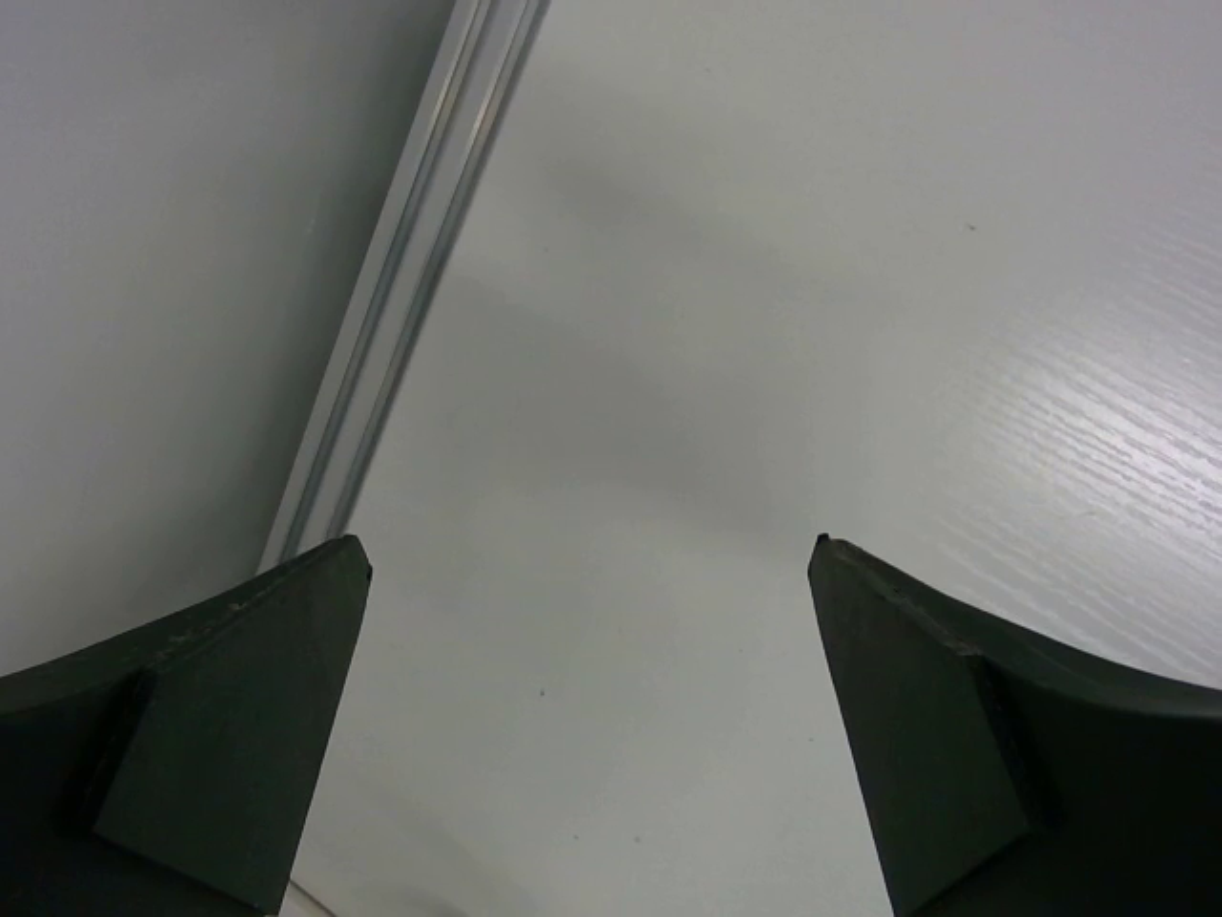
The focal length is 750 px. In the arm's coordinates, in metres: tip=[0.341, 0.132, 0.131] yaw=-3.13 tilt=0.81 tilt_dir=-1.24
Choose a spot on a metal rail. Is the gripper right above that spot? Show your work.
Metal rail: pixel (392, 287)
Going straight down, the gripper lands at: (707, 473)
Error right in the picture ≈ -0.134 m
Error up in the picture ≈ 0.072 m
Picture right, in the arm's axes = (cos(yaw), sin(yaw)) = (cos(-3.13), sin(-3.13)) = (-1.000, -0.012)
Picture up, in the arm's axes = (-sin(yaw), cos(yaw)) = (0.012, -1.000)
Move = error right × picture right + error up × picture up = -0.134 × (-1.000, -0.012) + 0.072 × (0.012, -1.000) = (0.135, -0.070) m
New position = tip + move = (0.341, 0.132) + (0.135, -0.070) = (0.476, 0.062) m
Length of the move = √(0.135² + (-0.070)²) = 0.152 m
Lined up (within 0.02 m)? 0.152 ≥ 0.02, so no
